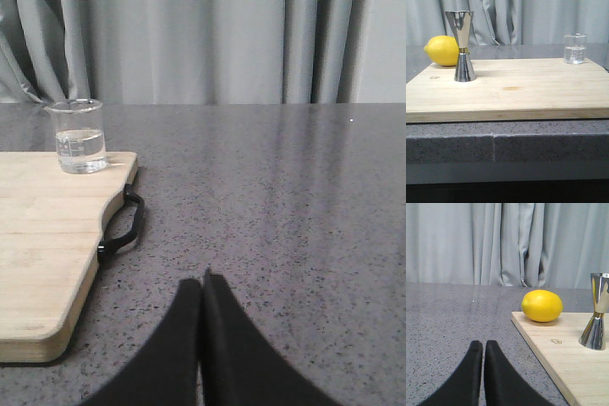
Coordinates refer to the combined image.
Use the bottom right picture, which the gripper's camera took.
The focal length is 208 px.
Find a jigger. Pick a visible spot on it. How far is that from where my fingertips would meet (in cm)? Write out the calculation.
Where the fingertips would meet: at (483, 355), depth ≈ 11.6 cm
Jigger: at (599, 311), depth ≈ 32.6 cm
Ahead = object depth − fingertip depth = 32.6 − 11.6 = 21.0 cm
Right of the fingertips ≈ 17.8 cm
Down from the fingertips ≈ -0.8 cm
Total distance = √(ahead² + right² + down²) = √(21.0² + 17.8² + (-0.8)²) = 27.5 cm
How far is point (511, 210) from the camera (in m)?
0.705
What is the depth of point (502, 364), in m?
0.088
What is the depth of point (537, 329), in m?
0.386
